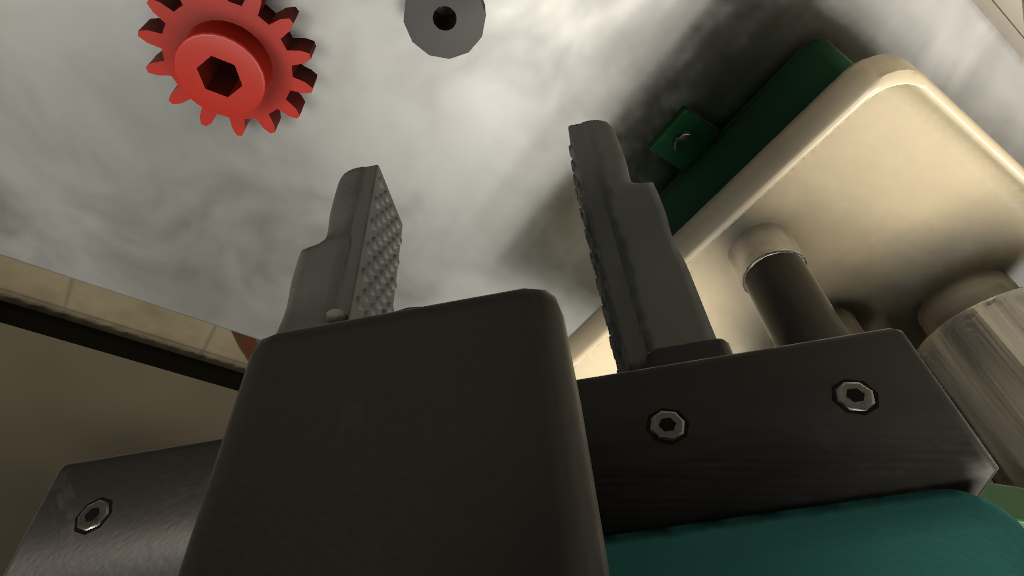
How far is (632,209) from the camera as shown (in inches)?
4.66

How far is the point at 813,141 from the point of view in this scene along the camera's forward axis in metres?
0.195

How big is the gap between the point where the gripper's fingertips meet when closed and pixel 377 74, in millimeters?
122

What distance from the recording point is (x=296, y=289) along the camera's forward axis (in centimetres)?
12.1

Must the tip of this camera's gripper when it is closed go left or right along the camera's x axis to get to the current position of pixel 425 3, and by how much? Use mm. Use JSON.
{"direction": "left", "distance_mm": 23}

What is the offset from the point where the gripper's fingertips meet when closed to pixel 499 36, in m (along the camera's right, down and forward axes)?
(0.003, -0.072, 0.088)

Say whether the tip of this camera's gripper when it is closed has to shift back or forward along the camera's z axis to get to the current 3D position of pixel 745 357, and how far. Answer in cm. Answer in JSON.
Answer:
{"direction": "back", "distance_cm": 8.2}

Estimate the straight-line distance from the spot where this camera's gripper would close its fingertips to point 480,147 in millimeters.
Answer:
127

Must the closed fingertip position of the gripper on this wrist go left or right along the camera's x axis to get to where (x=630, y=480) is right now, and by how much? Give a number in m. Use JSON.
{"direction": "right", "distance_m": 0.021}

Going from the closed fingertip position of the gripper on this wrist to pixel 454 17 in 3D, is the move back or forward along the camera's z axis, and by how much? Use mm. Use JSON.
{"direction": "forward", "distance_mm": 75}

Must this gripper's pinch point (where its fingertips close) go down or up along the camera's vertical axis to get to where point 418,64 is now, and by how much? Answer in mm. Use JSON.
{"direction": "up", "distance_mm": 63}

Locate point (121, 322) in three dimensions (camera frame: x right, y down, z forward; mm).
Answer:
(-901, 80, 1414)

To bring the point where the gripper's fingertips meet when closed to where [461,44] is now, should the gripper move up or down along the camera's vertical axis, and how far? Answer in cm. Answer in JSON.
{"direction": "up", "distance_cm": 6.3}

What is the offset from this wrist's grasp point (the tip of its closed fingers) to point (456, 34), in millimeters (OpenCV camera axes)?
(-13, -66, 71)

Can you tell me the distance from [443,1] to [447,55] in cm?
2.0

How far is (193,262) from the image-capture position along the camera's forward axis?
0.313 meters

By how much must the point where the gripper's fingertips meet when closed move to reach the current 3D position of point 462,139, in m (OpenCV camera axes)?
(-0.014, -0.038, 0.119)

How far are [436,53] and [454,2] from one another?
0.020 metres

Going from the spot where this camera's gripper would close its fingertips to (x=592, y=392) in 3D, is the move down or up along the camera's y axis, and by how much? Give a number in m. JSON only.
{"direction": "down", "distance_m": 0.041}

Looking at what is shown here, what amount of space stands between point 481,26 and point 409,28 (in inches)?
1.04
